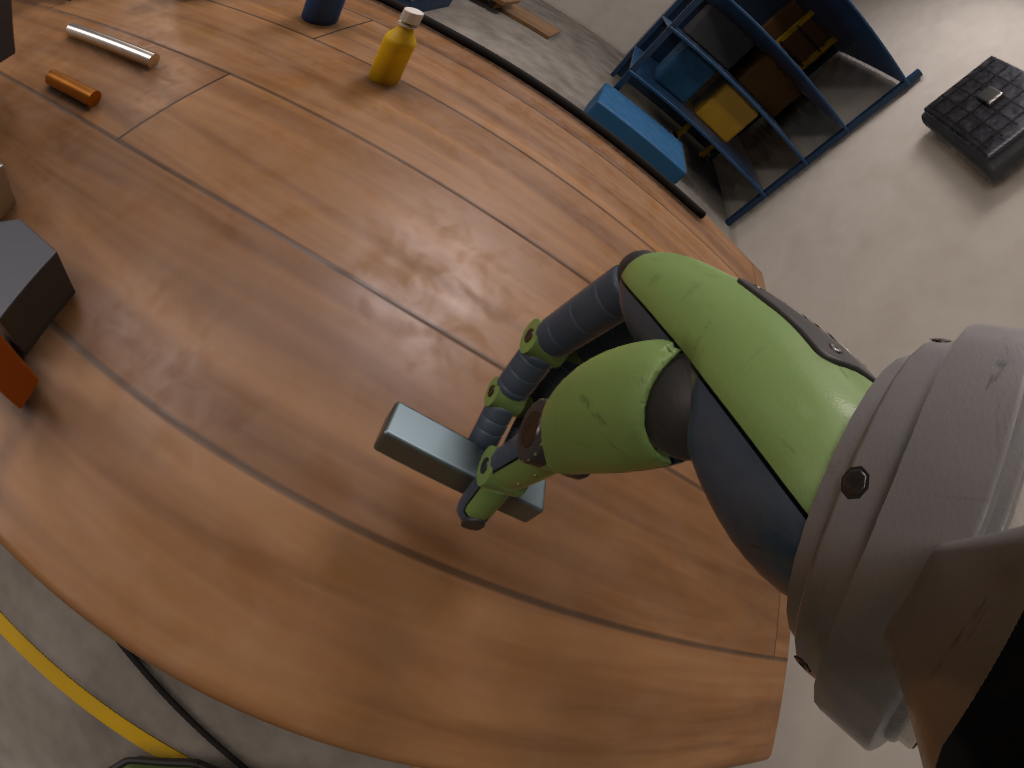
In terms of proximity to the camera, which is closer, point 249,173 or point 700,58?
point 249,173

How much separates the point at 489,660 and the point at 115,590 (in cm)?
20.4

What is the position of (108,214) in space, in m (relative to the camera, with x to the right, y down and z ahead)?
(-0.271, -0.114, 0.180)

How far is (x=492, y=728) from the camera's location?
0.189 m

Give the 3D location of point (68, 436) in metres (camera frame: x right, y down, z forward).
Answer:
(-0.229, 0.027, 0.135)

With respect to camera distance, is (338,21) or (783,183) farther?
(783,183)

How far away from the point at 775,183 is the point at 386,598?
4009mm

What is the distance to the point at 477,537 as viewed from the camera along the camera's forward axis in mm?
238

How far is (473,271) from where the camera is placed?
1.054 feet

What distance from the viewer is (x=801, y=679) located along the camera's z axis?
117.5 centimetres

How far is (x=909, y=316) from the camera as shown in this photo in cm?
148.5

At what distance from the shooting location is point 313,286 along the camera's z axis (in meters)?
0.247

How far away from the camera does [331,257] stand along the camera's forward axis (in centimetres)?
26.2

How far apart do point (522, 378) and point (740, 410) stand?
0.120 metres

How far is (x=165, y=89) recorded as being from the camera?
0.758ft

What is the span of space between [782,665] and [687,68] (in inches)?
153.21

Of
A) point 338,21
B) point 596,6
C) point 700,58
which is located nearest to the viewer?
point 338,21

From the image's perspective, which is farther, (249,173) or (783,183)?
(783,183)

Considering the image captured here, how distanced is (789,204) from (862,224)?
88.8 cm

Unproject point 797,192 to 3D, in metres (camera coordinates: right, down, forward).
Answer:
(2.320, -1.556, 2.703)

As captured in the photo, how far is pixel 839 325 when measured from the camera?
1920mm

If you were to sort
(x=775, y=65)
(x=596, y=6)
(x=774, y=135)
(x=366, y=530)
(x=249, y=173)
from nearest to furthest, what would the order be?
(x=366, y=530) → (x=249, y=173) → (x=775, y=65) → (x=774, y=135) → (x=596, y=6)

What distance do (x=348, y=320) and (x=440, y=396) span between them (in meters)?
0.075
